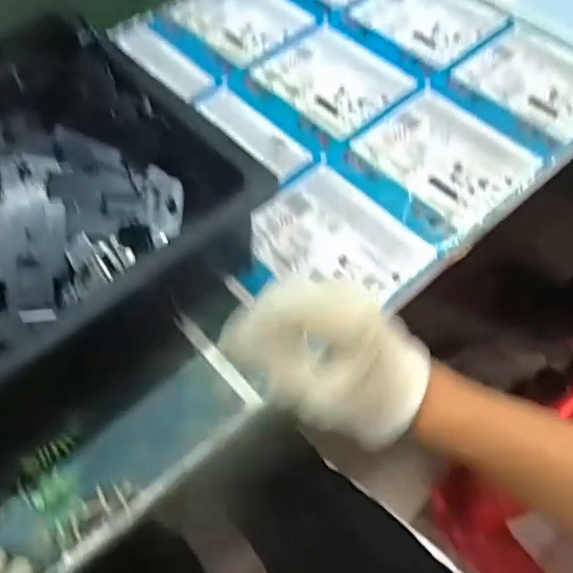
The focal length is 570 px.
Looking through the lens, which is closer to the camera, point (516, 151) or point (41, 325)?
point (41, 325)

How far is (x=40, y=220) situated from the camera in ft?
1.246

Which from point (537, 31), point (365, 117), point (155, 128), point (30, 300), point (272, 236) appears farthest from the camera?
point (537, 31)

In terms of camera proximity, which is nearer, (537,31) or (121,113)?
(121,113)

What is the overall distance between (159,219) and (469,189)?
10.49 inches

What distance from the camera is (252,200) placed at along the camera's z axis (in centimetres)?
39.2

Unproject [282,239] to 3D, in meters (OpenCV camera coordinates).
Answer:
(-0.003, -0.039, 0.474)

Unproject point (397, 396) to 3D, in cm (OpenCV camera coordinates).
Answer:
(6.2, 6.1, 31.7)

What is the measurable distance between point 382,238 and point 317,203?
0.065 metres

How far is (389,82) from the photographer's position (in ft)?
1.853

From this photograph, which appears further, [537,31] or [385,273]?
[537,31]

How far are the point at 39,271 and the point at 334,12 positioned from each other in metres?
0.453

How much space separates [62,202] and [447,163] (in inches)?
12.73

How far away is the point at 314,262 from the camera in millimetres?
460

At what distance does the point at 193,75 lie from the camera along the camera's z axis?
589 mm

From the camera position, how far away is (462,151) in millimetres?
513

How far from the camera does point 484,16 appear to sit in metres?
0.609

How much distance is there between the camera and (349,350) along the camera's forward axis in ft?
0.955

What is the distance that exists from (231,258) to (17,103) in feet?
0.661

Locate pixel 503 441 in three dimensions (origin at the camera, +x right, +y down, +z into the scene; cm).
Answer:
(12.0, 8.6, 31.4)

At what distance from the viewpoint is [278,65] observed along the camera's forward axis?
0.590 metres

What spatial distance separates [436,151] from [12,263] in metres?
0.363

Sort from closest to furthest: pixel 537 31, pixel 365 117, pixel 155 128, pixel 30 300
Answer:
1. pixel 30 300
2. pixel 155 128
3. pixel 365 117
4. pixel 537 31
